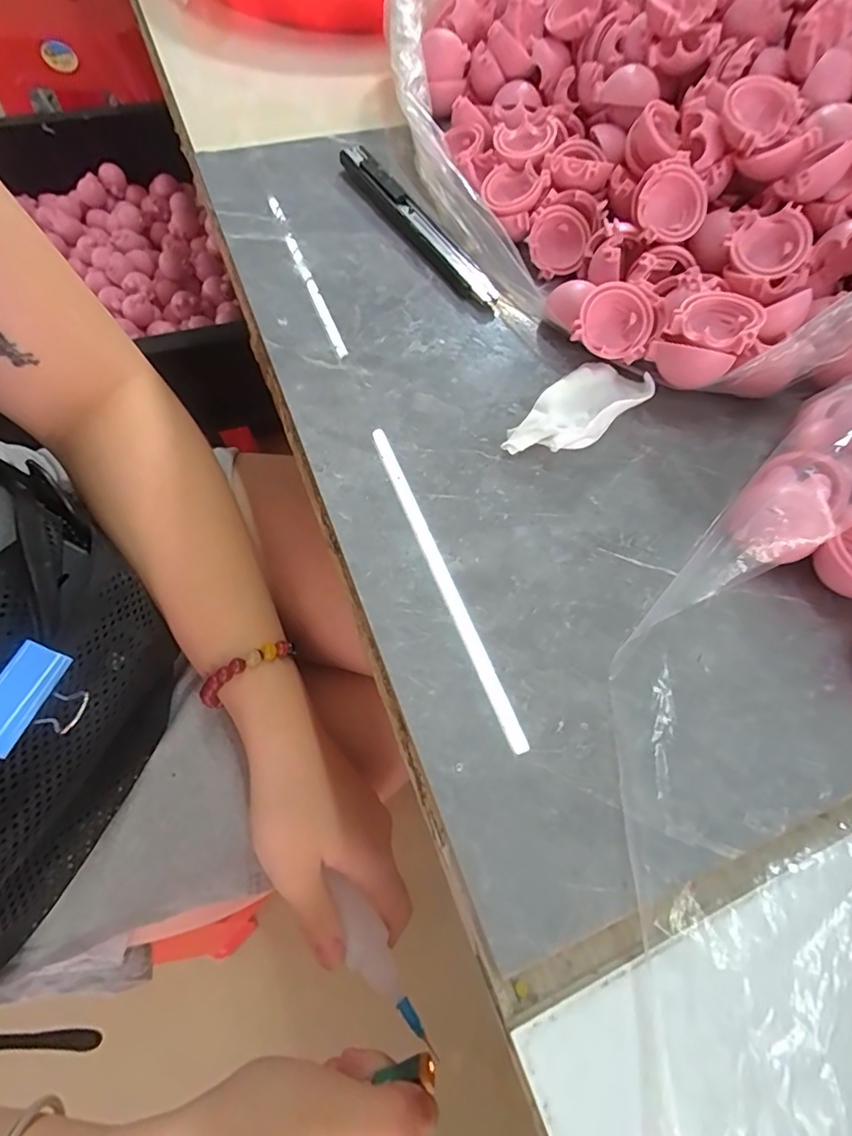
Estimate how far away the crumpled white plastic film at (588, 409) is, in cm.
21.2
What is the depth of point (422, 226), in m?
0.26
